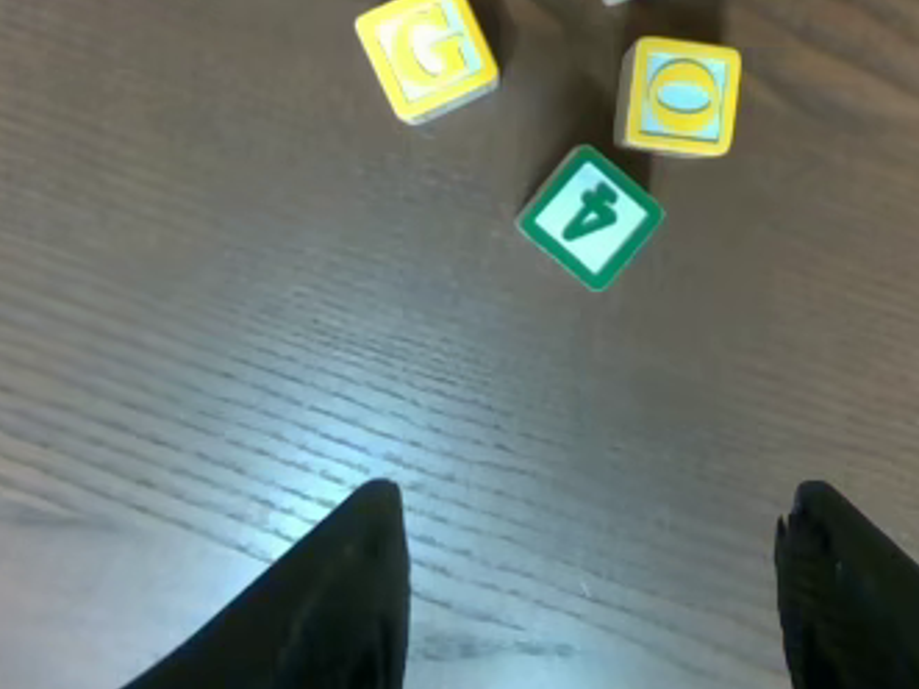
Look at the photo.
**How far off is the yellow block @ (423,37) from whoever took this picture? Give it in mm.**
~241 mm

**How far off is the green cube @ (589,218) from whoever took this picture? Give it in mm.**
~247 mm

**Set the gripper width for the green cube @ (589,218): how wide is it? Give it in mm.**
~31 mm

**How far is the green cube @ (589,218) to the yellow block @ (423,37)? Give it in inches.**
~2.6 in

